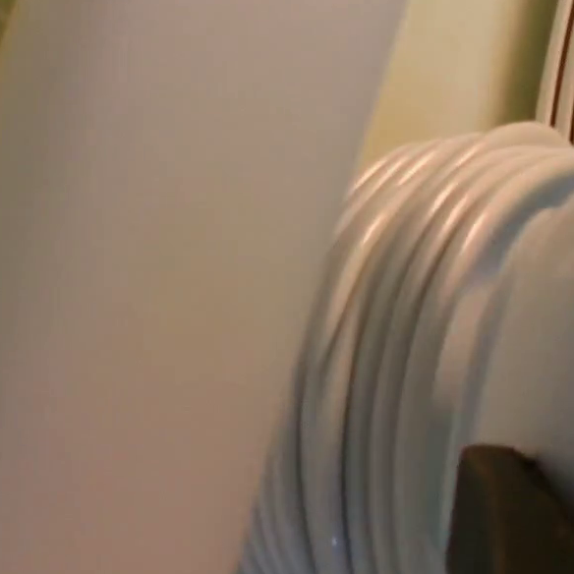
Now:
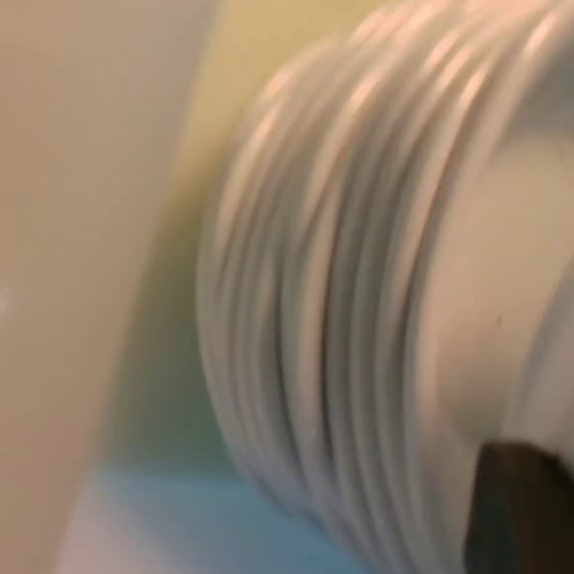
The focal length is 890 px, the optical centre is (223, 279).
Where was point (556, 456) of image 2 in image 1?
on the gripper
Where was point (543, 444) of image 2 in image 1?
on the gripper
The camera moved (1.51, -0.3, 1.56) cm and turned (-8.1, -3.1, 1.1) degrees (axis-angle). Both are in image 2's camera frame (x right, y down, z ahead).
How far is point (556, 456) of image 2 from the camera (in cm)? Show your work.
Match in image 1: it moves with the camera, so can't triangulate
Depth by eye ≈ 10.4 cm
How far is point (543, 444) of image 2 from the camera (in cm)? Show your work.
Match in image 1: it moves with the camera, so can't triangulate
Depth by eye ≈ 10.7 cm
